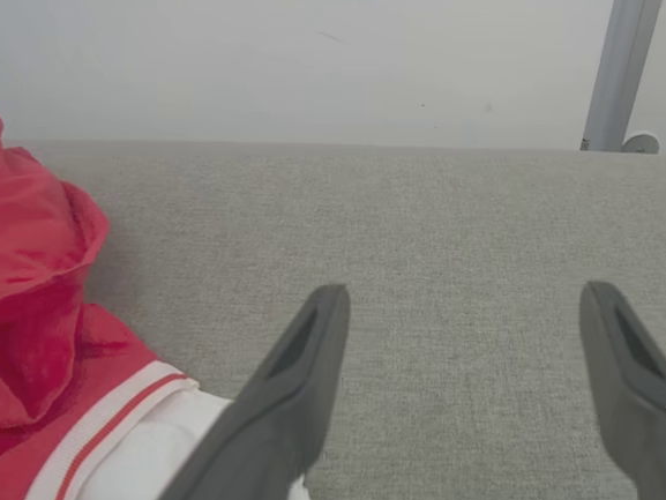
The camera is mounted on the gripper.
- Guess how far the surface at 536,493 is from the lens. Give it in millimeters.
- 204 millimetres
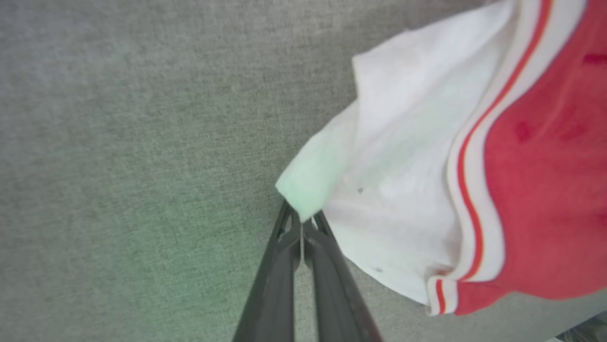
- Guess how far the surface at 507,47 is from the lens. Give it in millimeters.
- 95 millimetres
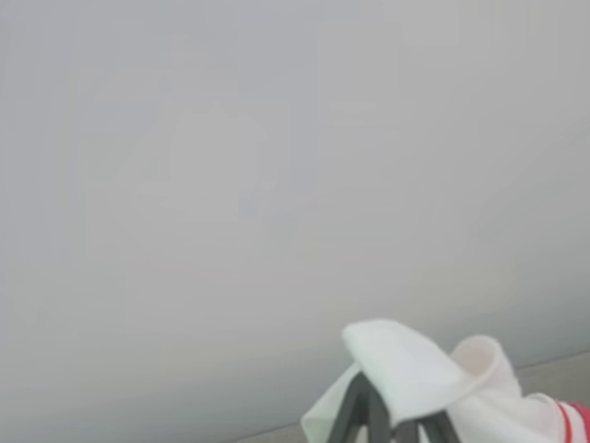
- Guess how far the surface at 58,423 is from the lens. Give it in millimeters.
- 618 millimetres
